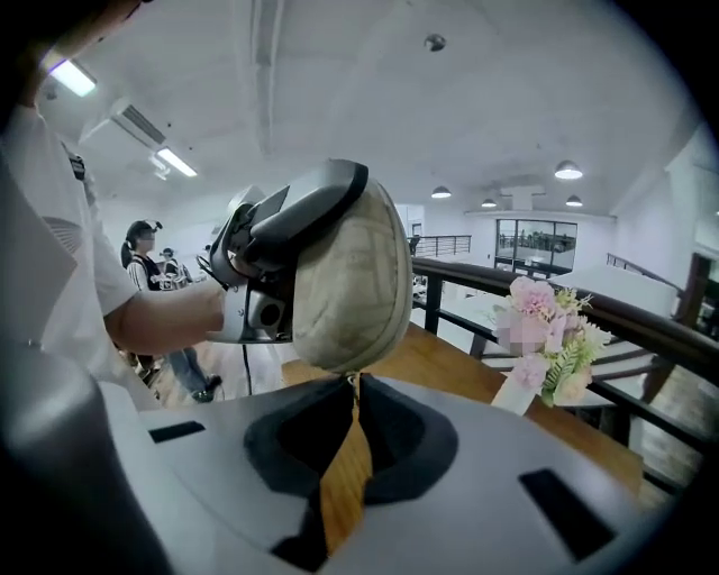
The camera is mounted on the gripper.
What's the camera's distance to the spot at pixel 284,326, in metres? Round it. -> 0.14
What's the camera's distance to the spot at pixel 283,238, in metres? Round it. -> 0.10
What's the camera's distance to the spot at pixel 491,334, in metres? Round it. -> 0.50
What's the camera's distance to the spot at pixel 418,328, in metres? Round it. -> 0.73
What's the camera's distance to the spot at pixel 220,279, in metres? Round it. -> 0.13
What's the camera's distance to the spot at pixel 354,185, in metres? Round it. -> 0.08
